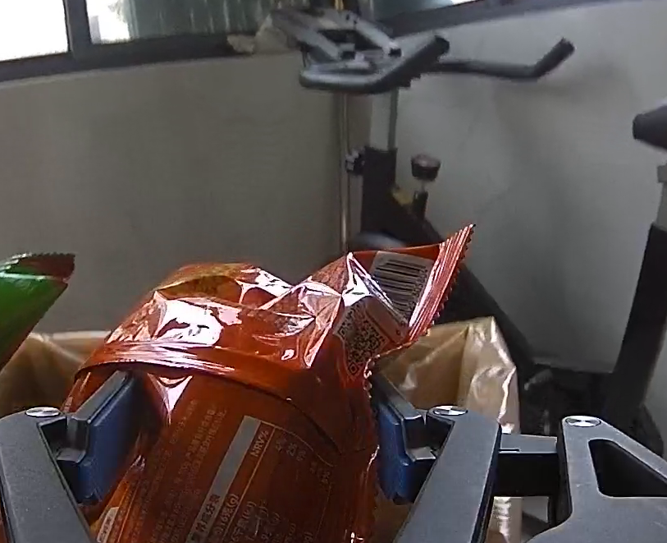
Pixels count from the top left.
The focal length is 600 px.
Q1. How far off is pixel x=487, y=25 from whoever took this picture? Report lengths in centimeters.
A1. 121 cm

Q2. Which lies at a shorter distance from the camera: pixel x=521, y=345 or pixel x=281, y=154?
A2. pixel x=521, y=345

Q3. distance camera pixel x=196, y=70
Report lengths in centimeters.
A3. 130 cm

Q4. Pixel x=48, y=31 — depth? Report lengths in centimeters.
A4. 123 cm

